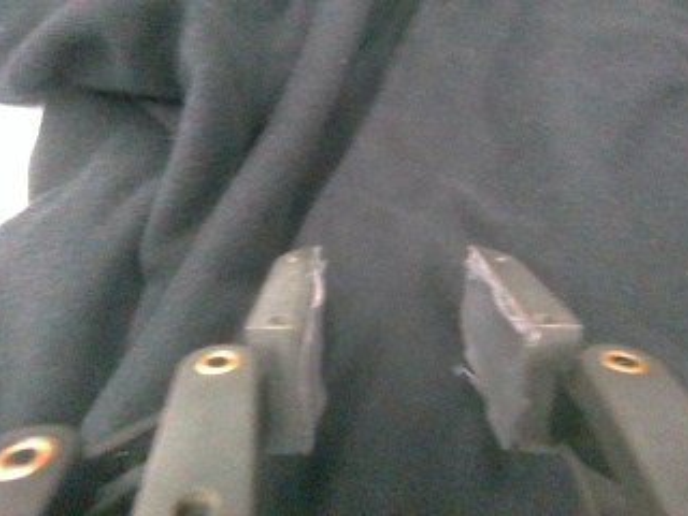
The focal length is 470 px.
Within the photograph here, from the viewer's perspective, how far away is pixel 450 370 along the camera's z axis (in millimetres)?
117

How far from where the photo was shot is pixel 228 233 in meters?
0.13

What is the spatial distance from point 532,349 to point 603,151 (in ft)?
0.40

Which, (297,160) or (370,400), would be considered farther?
(297,160)

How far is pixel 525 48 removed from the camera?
18.5 centimetres

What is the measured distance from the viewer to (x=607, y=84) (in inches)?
6.87

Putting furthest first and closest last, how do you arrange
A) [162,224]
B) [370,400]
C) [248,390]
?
[162,224], [370,400], [248,390]

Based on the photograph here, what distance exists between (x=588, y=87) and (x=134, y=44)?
0.17m

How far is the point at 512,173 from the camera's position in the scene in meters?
0.16

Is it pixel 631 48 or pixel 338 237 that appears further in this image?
pixel 631 48

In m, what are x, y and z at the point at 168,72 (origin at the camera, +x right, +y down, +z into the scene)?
(-0.063, -0.067, 0.168)

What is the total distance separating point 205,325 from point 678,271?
0.14 metres

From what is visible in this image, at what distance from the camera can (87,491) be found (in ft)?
0.19

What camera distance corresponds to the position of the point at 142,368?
108mm

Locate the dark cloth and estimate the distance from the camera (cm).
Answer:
(590, 130), 16.5 cm

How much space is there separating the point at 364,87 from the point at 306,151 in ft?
0.13

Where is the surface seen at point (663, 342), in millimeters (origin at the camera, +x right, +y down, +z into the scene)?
(84, 22, 121)

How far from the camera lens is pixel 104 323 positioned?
12.1 cm
